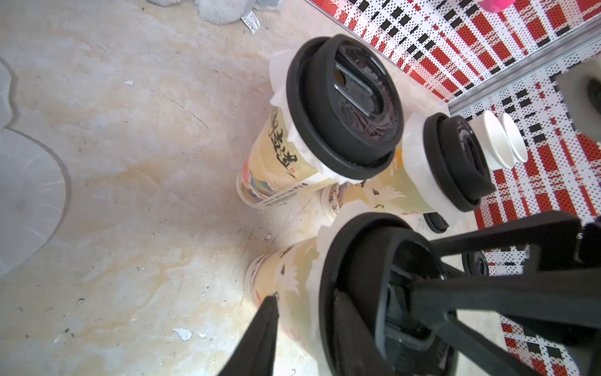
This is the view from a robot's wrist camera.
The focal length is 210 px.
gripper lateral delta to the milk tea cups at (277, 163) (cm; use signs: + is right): -1.9
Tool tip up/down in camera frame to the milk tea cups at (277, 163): up
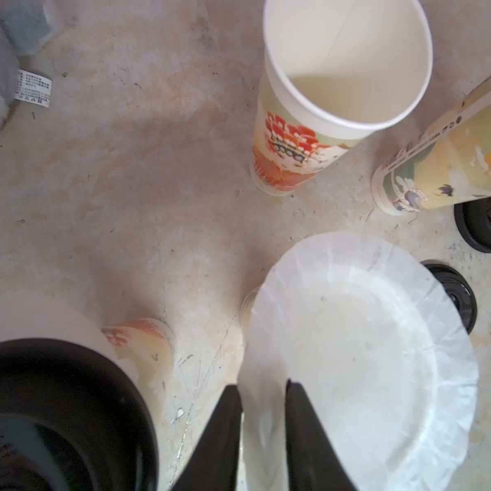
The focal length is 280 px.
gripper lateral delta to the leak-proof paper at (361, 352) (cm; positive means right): +4.3
